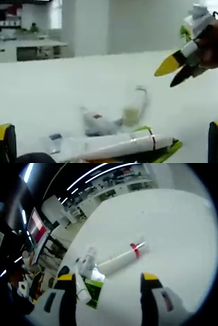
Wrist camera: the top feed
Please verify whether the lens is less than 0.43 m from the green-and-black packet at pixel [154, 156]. yes
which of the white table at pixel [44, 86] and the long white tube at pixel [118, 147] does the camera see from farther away the white table
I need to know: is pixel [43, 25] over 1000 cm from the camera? no
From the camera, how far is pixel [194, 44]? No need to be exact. 0.30 m
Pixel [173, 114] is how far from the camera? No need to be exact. 0.41 m
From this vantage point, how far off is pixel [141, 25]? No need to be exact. 3.31 m
